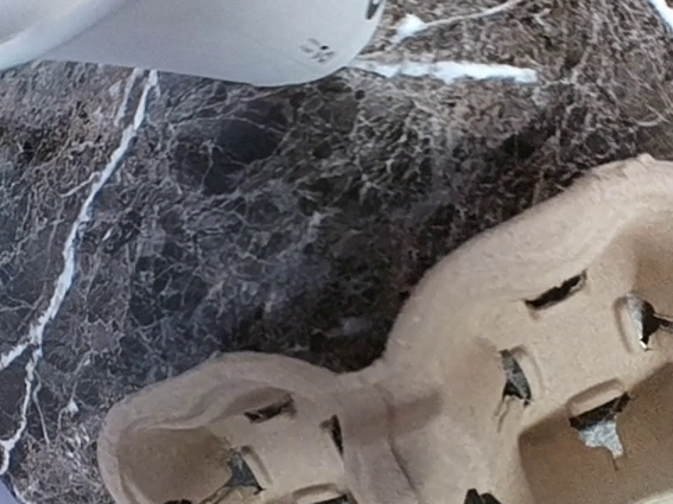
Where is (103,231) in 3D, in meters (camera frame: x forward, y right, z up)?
(0.179, -0.095, 0.009)

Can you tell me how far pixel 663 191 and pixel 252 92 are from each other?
0.413 feet

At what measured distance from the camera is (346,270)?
155 millimetres

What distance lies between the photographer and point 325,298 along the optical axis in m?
0.159

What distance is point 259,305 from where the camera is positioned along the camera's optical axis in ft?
0.542

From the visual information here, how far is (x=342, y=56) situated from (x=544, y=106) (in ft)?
0.204

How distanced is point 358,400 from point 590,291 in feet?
0.260

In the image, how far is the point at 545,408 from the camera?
0.143 metres

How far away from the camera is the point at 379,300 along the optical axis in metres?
0.154

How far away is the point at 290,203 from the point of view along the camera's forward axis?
157 millimetres

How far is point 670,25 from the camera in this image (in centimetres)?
11.5

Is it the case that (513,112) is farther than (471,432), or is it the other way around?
(513,112)

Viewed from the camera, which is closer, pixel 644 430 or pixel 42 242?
pixel 644 430

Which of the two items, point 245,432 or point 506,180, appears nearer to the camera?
point 506,180

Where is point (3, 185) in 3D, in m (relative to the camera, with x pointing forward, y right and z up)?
(0.193, -0.162, 0.034)

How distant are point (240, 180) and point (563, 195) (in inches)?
4.12

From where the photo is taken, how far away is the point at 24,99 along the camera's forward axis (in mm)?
182

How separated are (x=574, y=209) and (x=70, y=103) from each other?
0.190 metres

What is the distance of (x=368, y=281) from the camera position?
154 millimetres

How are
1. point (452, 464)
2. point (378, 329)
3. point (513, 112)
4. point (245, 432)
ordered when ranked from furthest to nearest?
point (245, 432) → point (378, 329) → point (513, 112) → point (452, 464)

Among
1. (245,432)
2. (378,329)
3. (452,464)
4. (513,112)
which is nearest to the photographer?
(452,464)

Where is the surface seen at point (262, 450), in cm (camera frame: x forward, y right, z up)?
(17.5, -2.9, -7.8)

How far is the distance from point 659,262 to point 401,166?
8.3cm
